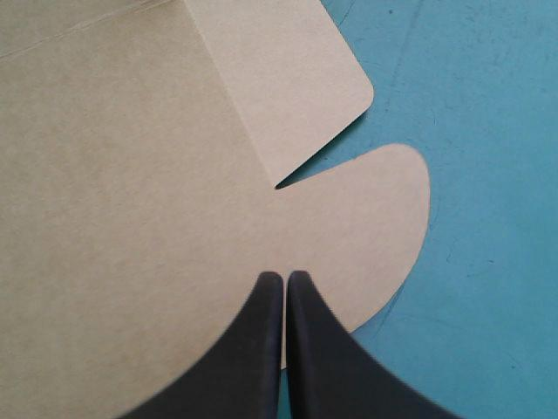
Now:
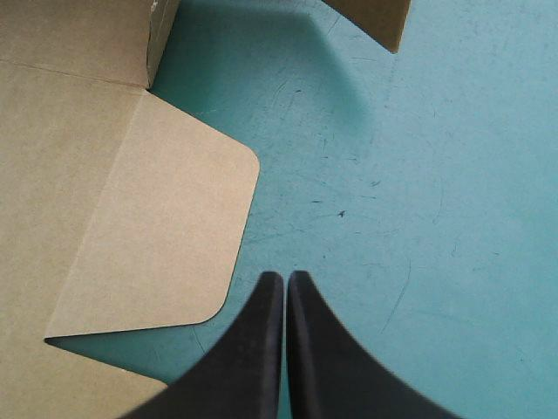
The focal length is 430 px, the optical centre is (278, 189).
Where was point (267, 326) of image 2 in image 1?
on the gripper
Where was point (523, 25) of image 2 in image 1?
[524, 36]
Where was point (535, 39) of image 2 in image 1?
[536, 51]
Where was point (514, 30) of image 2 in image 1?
[516, 41]
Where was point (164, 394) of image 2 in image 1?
on the gripper
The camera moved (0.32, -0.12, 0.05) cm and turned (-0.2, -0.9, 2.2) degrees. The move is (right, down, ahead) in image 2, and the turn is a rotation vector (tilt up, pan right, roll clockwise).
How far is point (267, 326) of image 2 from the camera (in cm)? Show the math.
Same point in image 1: it moves with the camera, so can't triangulate
Depth ≈ 8.8 cm
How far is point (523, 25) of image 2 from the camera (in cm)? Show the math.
Same point in image 1: (524, 36)
Lens distortion: small
With the camera's turn undone = (524, 36) rotated by (0.2, 0.9, -2.2) degrees = (527, 23)
Parallax in x = 527 - 523 = 4 px, too small to triangulate
Depth ≈ 30.6 cm
